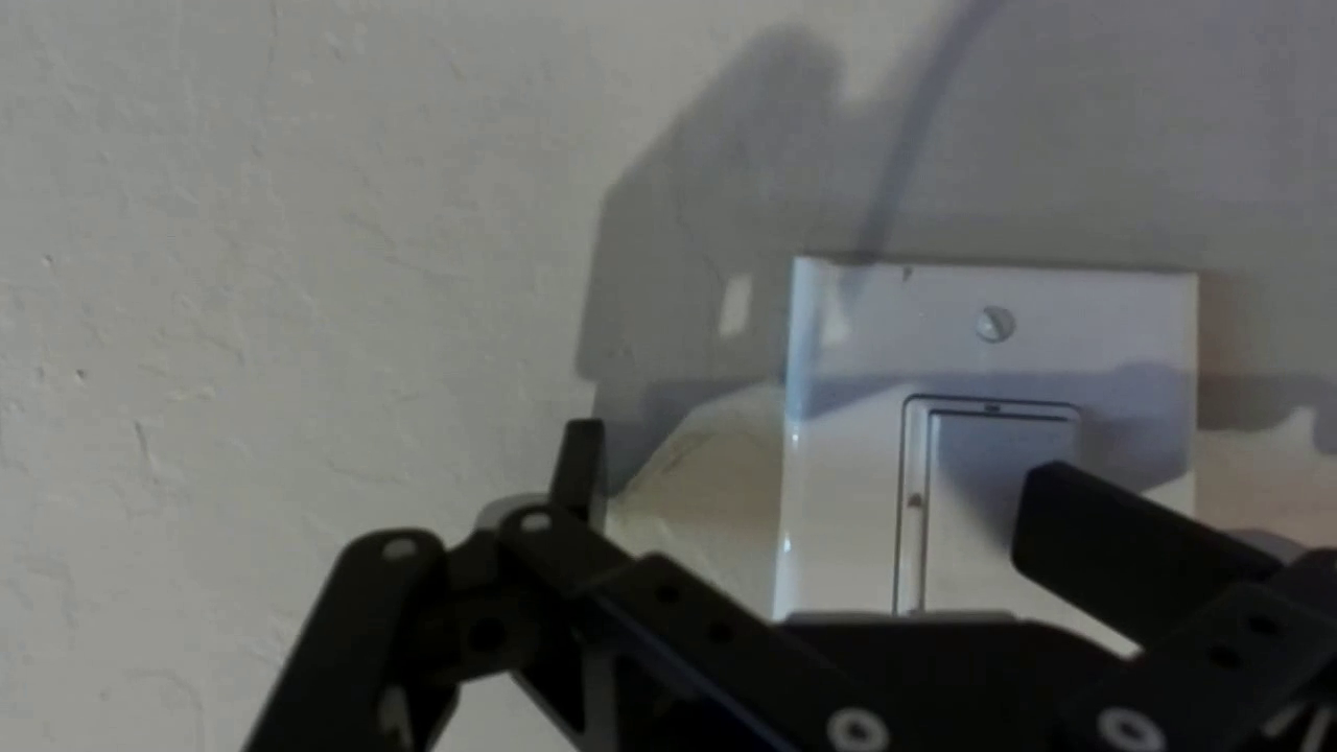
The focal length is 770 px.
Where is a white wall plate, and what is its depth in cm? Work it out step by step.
Pixel: (944, 353)
Edge pixels: (787, 437), (1189, 454)
Span in pixels = sqrt((1189 - 787)**2 + (454 - 437)**2) = 402 px
True span ~ 7.5 cm
Distance = focal length * true span / span in pixels = 770 * 7.5 / 402 = 14.4 cm
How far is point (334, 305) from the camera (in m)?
0.171
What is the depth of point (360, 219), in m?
0.172
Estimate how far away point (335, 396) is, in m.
0.170
